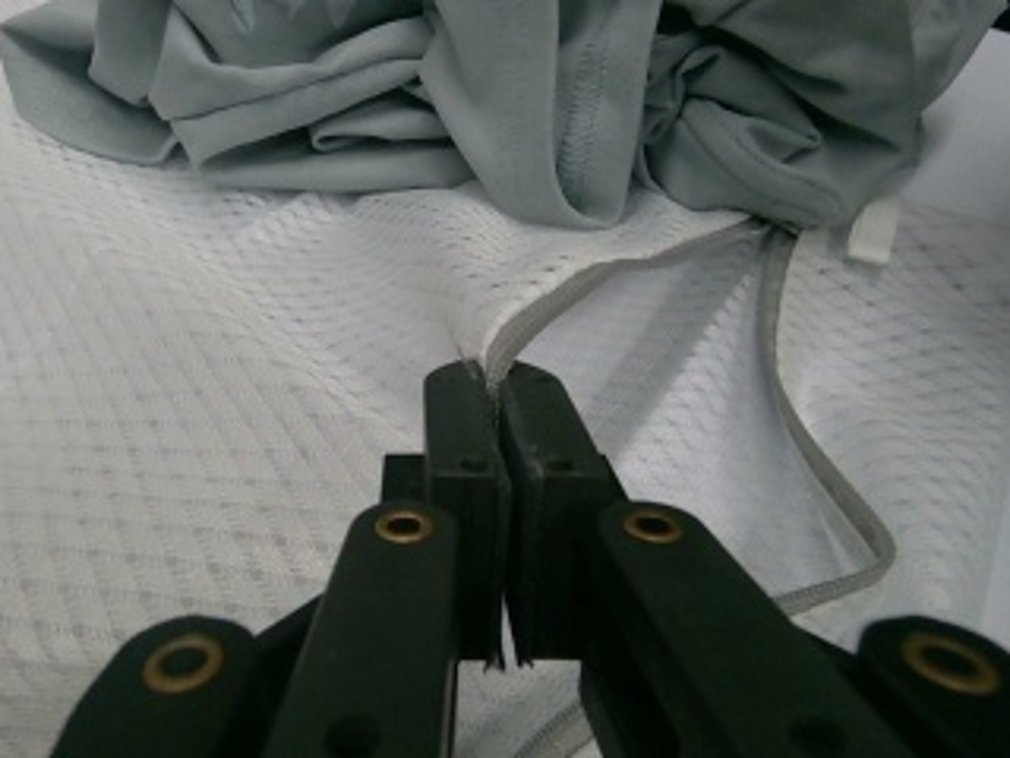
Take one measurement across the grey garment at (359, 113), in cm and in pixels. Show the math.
True size ≈ 26.9 cm
Opposite edges: (23, 113), (916, 113)
Apparent size = 916 - 23 = 893 px
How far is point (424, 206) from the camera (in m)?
0.20
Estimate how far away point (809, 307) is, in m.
0.19
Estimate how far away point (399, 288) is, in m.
0.19
